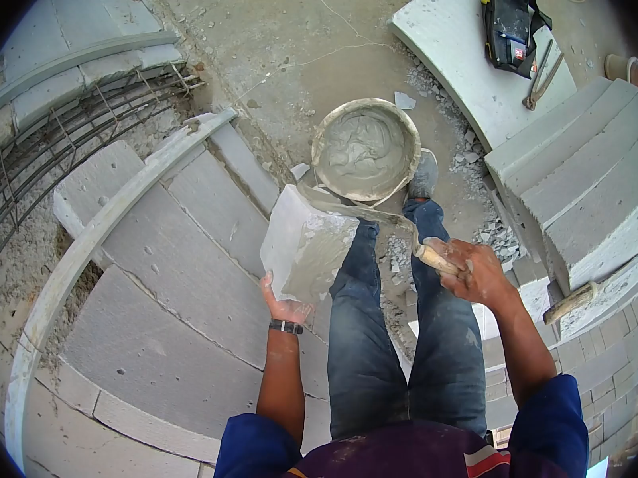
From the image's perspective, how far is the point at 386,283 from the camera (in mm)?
1199

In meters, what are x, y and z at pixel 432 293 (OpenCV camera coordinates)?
(0.276, 0.132, 0.539)

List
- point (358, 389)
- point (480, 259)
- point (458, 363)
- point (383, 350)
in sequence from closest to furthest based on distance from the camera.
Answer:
point (480, 259) < point (458, 363) < point (358, 389) < point (383, 350)

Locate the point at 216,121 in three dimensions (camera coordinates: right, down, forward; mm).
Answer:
(-286, -329, 583)

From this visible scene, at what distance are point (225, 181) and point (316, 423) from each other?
2.478ft

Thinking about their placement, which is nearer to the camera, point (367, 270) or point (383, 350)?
point (383, 350)

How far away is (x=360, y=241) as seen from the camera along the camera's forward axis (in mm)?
793

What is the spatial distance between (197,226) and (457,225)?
935 millimetres

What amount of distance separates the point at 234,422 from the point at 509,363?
0.47 m

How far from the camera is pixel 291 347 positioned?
0.46 meters

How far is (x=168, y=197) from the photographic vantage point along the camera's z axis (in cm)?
44.6

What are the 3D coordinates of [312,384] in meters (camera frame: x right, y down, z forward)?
(-0.022, 0.444, 0.655)

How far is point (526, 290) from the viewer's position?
837 millimetres

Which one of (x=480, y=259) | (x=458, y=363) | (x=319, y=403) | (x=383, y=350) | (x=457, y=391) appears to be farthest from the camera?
(x=319, y=403)

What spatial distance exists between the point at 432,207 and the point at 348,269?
13.28 inches

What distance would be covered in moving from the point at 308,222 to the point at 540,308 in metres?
1.43

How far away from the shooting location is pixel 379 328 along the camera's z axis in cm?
57.6

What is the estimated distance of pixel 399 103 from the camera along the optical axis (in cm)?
63.2

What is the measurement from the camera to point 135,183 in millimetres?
342

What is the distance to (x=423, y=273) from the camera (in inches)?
24.48

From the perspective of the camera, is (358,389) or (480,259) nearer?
(480,259)

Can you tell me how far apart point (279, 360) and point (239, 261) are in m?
0.26

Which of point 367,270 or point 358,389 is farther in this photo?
point 367,270
